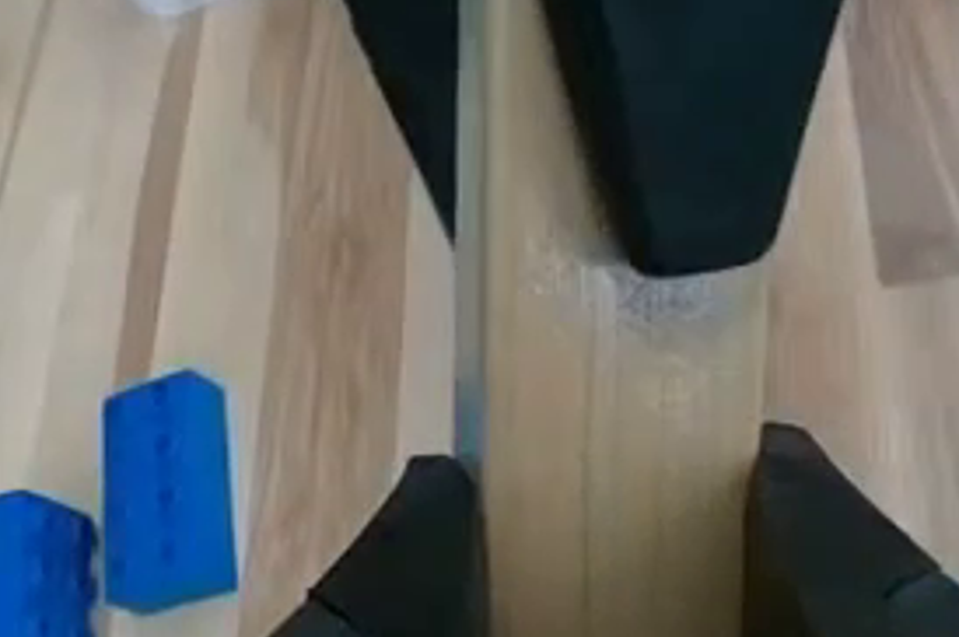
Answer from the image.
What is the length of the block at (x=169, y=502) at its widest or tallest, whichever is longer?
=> around 6.5 cm
